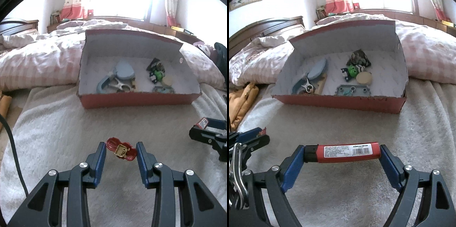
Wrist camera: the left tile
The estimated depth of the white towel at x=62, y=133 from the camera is 0.169 m.
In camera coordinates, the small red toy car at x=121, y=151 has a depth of 0.112 m.
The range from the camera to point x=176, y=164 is 0.131 m.
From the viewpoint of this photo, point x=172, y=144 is 0.157 m away.
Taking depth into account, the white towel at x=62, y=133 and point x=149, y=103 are 0.176 m apart.
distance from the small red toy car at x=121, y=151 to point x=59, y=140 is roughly 0.108 m
